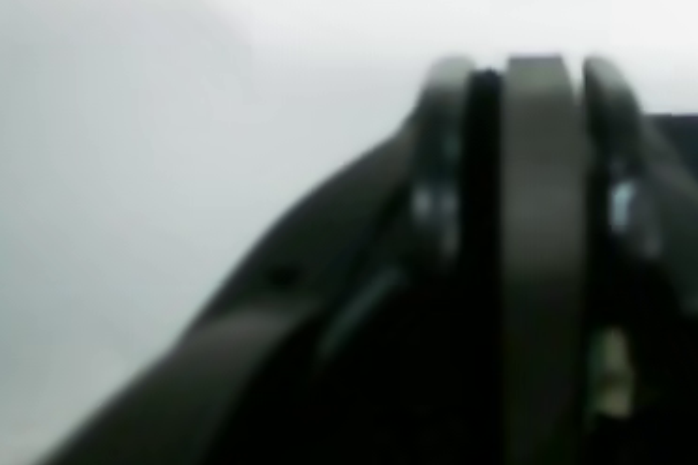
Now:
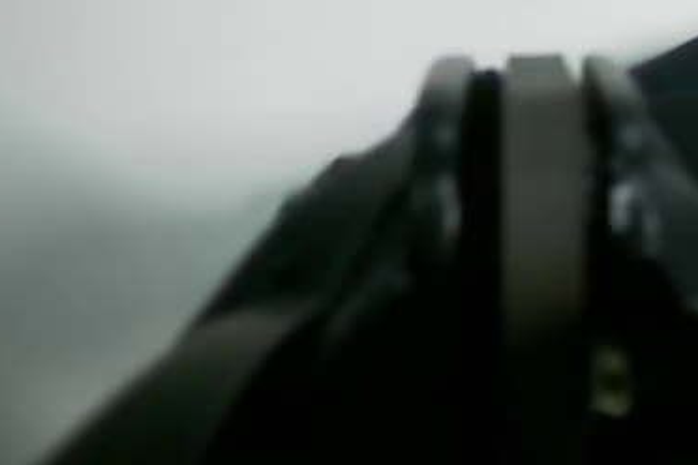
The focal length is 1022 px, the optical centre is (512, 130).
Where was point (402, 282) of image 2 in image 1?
on the gripper
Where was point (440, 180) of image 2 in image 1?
on the gripper
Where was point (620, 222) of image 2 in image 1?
on the gripper
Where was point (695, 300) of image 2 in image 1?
on the gripper
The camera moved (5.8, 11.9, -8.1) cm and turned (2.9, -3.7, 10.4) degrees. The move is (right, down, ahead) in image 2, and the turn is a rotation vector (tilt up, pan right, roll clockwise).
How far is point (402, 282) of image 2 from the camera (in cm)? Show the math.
Same point in image 1: it moves with the camera, so can't triangulate
Estimated depth ≈ 9.1 cm
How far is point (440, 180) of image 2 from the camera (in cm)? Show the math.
Same point in image 1: it moves with the camera, so can't triangulate
Estimated depth ≈ 9.9 cm
